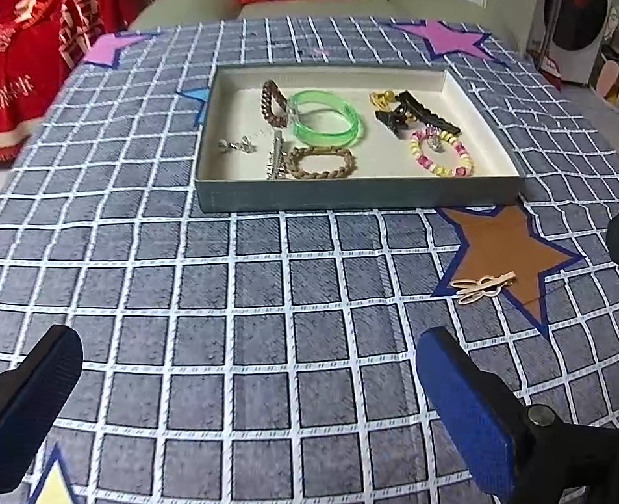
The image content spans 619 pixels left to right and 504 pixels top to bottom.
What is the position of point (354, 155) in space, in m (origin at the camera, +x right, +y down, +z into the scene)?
(0.045, -0.091, 0.372)

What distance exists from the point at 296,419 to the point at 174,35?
61.8 centimetres

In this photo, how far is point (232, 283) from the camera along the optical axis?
0.915 ft

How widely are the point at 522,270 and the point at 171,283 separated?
27.6cm

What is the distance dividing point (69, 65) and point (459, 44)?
3.300 feet

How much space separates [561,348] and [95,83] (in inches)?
24.05

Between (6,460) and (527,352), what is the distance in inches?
11.62

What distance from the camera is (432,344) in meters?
0.107

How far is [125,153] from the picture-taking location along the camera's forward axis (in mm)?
365

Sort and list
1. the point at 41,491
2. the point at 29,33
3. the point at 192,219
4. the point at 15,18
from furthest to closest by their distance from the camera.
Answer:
the point at 15,18, the point at 29,33, the point at 192,219, the point at 41,491

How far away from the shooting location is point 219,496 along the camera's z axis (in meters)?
0.189

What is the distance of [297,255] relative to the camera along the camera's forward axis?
297 millimetres

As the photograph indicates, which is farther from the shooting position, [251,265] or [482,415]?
[251,265]

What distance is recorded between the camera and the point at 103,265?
0.918 feet

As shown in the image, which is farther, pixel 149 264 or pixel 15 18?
pixel 15 18

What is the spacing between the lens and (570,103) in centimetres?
49.8

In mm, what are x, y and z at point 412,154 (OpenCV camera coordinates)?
(104, -93, 379)

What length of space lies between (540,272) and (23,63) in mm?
1313

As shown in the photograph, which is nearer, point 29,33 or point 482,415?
point 482,415

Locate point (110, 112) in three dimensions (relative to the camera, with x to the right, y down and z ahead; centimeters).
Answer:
(-23.7, -16.7, 41.7)

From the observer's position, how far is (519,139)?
0.415 meters

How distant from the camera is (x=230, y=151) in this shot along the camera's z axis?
36.7 centimetres

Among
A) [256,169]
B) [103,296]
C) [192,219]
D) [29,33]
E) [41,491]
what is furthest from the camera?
[29,33]
